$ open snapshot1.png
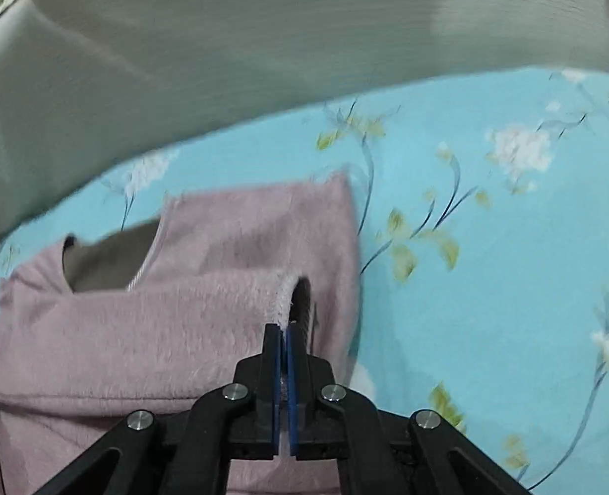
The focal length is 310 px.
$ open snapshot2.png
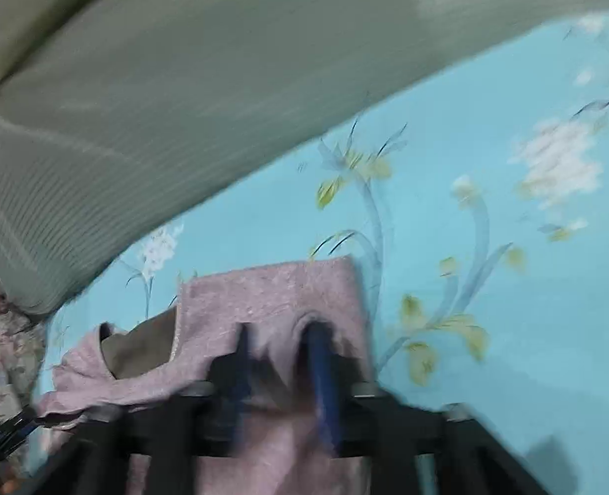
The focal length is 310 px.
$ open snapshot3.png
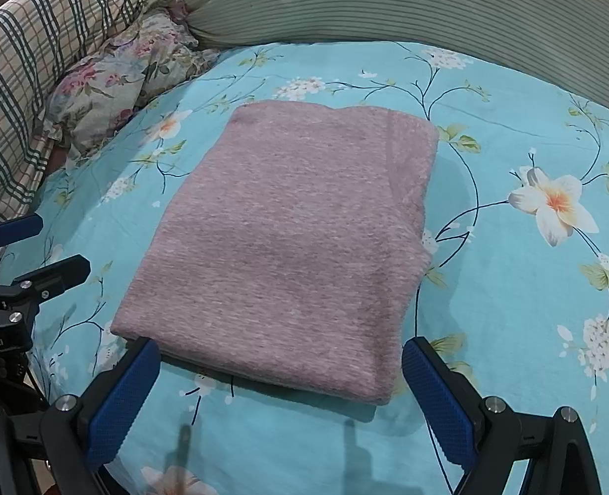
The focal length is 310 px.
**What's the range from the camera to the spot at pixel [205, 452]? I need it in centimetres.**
The depth is 16.5cm.

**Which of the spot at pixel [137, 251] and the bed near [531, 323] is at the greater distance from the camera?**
the spot at pixel [137, 251]

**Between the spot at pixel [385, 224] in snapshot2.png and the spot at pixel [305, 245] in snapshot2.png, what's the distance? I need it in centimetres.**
Just about 6.9cm.

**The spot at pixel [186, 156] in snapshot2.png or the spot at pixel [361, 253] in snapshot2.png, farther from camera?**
The spot at pixel [186, 156] in snapshot2.png, I'd say.

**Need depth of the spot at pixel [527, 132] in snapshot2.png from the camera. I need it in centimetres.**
Close to 17.8cm.

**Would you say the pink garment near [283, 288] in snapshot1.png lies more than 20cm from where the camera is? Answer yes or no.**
no

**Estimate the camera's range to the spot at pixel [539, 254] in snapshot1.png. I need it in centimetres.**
I'd estimate 15.1cm.

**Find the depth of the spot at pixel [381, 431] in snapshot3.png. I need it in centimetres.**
I'd estimate 16.1cm.

